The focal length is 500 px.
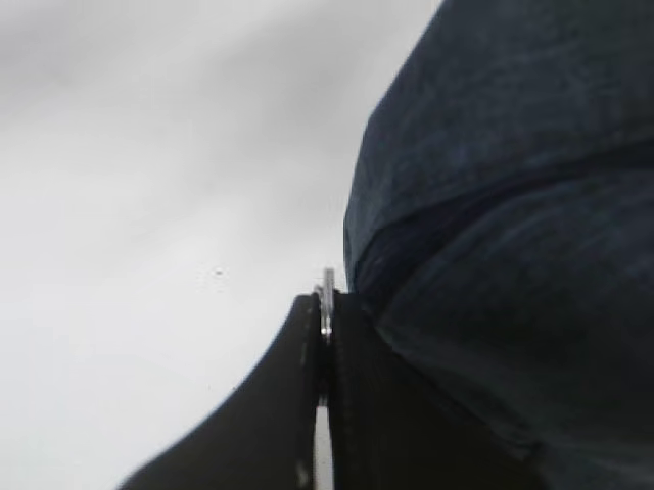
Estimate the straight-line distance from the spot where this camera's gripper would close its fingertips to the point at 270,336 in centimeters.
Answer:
12.2

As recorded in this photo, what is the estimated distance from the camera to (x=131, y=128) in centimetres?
31.2

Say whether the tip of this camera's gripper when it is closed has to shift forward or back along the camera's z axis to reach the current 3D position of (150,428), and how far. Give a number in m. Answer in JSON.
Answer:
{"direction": "forward", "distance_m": 0.093}

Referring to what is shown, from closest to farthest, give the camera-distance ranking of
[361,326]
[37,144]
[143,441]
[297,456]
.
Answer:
1. [297,456]
2. [361,326]
3. [143,441]
4. [37,144]

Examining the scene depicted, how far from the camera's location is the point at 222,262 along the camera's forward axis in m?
0.26

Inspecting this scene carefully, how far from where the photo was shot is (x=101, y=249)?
0.27m

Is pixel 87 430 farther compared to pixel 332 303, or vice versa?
pixel 87 430

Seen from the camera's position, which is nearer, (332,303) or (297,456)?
(297,456)

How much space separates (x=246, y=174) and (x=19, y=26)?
0.22m

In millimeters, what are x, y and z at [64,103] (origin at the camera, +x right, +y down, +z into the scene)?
(-168, -78, 321)

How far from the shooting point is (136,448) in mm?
211

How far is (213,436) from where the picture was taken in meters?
0.07

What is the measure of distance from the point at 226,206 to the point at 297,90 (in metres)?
0.10

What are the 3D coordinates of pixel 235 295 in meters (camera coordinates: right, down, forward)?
(-0.047, 0.034, 0.249)

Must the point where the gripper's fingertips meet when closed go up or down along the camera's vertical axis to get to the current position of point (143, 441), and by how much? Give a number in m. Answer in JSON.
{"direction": "down", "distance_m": 0.065}

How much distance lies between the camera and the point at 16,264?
0.26 m

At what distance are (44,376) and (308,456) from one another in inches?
8.33

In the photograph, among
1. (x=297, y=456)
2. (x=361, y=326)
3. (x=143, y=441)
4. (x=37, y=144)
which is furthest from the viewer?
(x=37, y=144)

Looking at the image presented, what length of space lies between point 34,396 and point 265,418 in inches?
7.87

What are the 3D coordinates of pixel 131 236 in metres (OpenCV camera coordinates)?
(-0.106, 0.005, 0.269)

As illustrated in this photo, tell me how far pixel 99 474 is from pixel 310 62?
10.54 inches

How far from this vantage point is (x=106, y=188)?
0.29 meters

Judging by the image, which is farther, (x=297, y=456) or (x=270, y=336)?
(x=270, y=336)

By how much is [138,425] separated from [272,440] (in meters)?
0.18

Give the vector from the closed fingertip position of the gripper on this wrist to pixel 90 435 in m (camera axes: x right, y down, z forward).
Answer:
(-0.100, 0.063, 0.093)

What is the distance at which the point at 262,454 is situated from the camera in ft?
0.20

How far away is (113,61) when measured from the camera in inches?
13.51
